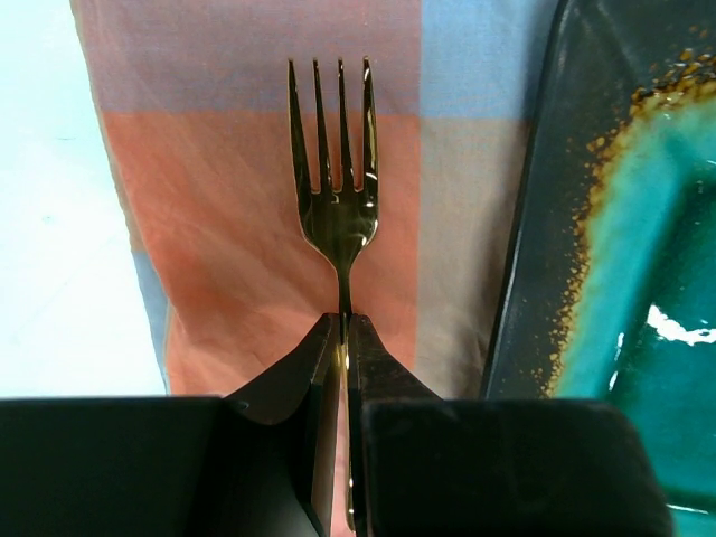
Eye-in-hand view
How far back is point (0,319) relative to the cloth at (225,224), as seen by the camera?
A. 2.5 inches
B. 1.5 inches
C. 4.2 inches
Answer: A.
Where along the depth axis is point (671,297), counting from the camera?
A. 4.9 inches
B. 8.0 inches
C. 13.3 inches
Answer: A.
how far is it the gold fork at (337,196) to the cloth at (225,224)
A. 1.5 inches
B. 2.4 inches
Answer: A.
